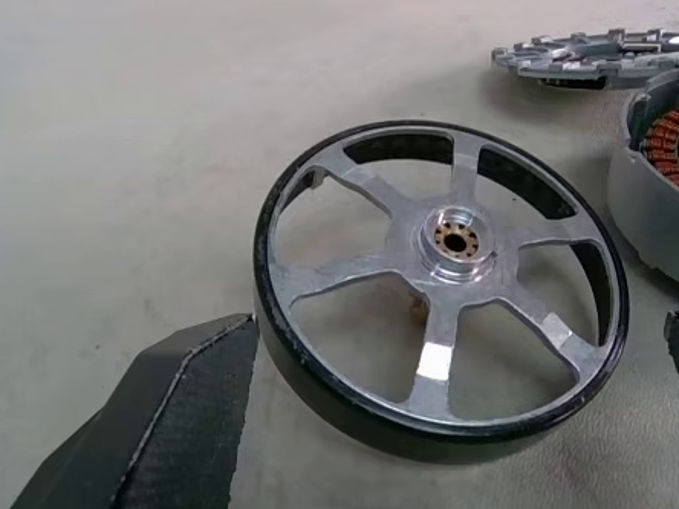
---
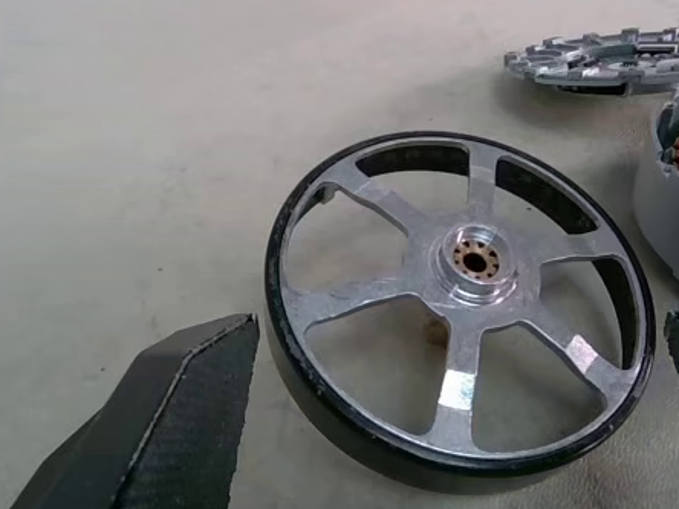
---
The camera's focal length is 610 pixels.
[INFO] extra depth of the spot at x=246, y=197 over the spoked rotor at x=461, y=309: 8.9 centimeters
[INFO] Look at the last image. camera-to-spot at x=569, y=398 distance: 12.2 centimeters
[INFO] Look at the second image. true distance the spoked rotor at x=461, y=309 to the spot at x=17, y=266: 13.4 centimeters
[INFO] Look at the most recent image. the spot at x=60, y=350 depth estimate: 15.0 centimeters
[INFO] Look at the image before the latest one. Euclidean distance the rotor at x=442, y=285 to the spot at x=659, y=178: 7.0 centimeters
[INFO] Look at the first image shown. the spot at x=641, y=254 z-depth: 15.0 centimeters
